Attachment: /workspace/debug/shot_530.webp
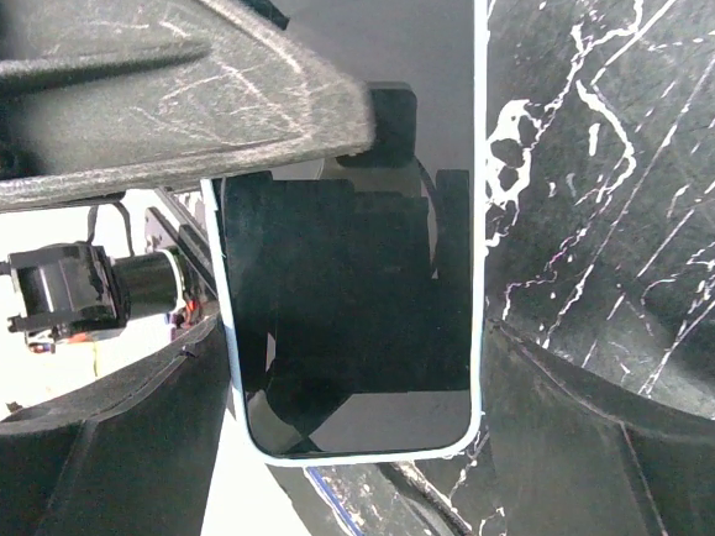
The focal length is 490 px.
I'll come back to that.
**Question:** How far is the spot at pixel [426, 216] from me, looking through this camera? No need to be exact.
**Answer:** 5 in

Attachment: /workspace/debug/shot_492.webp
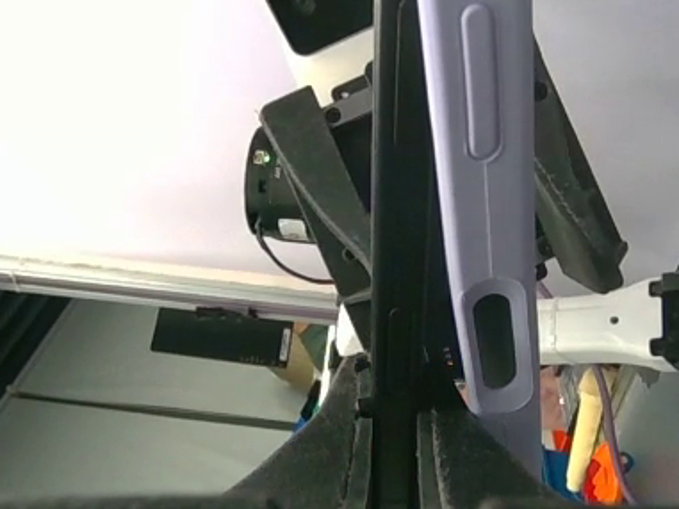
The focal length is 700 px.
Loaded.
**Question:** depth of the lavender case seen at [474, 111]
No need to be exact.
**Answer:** 3 in

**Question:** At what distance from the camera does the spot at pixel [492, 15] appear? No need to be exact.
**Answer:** 3 in

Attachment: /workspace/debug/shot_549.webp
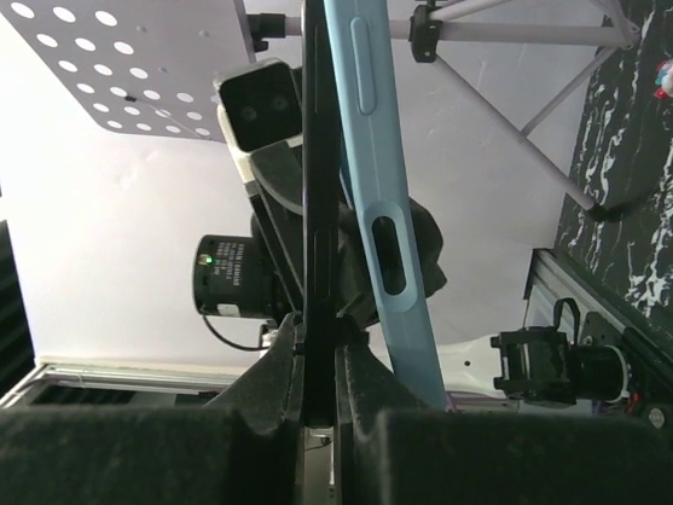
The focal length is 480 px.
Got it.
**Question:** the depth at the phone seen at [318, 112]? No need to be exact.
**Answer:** 4 in

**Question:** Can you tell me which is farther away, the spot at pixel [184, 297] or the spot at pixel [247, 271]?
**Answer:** the spot at pixel [184, 297]

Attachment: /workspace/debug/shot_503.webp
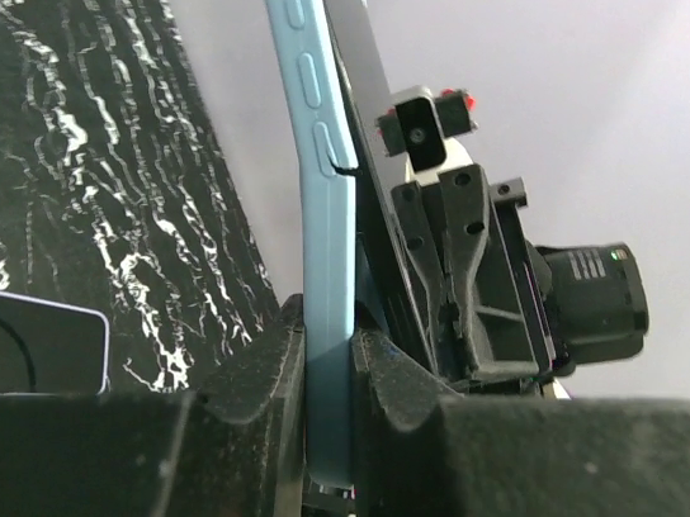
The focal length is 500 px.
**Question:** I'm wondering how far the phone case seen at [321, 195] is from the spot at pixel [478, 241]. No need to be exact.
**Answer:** 5 in

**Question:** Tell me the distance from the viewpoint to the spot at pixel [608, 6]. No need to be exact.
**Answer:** 21 in

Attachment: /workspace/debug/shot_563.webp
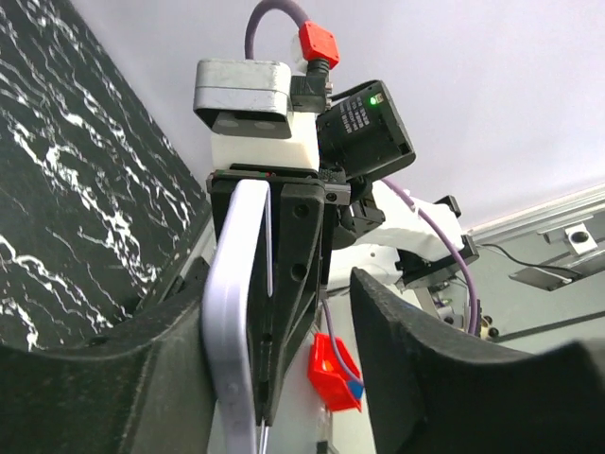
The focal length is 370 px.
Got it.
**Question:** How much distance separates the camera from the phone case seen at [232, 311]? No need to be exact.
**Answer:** 4 in

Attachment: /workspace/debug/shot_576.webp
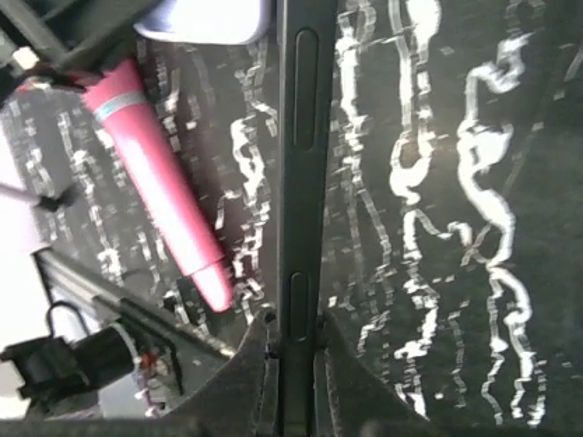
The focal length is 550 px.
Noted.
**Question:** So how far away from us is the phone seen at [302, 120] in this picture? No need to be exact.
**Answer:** 3 in

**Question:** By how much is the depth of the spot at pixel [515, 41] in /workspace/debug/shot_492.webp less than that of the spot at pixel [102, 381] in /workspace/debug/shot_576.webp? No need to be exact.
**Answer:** 21 in

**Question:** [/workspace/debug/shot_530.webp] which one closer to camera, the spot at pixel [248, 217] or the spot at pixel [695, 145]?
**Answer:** the spot at pixel [248, 217]

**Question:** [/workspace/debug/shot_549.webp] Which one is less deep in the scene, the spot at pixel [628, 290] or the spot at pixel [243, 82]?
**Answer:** the spot at pixel [243, 82]

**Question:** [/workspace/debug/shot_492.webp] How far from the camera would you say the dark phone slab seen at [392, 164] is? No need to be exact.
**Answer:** 4 in

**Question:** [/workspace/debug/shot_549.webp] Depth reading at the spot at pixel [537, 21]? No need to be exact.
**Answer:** 27 in

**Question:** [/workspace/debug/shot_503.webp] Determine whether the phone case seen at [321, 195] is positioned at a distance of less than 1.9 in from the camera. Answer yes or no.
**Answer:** no

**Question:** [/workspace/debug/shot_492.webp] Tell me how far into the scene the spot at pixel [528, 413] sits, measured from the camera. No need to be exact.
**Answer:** 4 in

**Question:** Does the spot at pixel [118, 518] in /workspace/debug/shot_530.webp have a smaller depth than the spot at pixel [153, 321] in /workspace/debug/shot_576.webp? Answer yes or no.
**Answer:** yes

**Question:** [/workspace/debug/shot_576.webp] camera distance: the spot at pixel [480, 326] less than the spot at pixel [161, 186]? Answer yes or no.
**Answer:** yes

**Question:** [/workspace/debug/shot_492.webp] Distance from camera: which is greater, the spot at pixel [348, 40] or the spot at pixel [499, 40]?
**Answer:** the spot at pixel [348, 40]

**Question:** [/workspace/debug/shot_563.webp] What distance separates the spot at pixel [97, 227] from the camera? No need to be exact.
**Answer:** 19 in

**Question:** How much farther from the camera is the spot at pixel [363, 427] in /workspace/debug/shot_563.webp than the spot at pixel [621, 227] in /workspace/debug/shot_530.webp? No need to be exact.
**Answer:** 33 in

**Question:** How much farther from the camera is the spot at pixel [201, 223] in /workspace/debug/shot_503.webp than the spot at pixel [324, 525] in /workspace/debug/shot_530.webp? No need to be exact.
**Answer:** 10 in

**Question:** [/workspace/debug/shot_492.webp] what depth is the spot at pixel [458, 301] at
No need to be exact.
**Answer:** 4 in

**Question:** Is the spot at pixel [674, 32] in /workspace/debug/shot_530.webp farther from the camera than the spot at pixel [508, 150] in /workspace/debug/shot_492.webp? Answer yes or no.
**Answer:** yes

